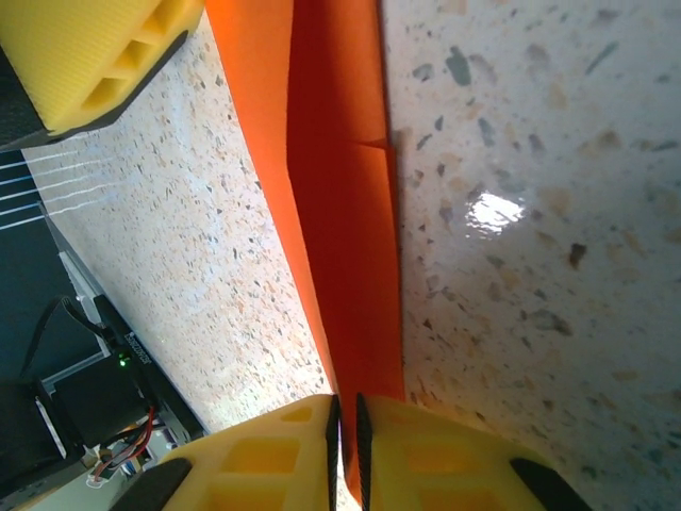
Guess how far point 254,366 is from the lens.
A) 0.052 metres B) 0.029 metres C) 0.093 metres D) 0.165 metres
D
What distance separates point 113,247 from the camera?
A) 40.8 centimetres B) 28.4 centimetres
B
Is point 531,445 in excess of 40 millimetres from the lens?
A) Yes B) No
A
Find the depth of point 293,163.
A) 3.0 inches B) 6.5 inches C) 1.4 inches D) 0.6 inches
A
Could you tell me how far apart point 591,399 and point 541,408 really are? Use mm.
9 millimetres
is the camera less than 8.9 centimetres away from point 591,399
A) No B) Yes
B
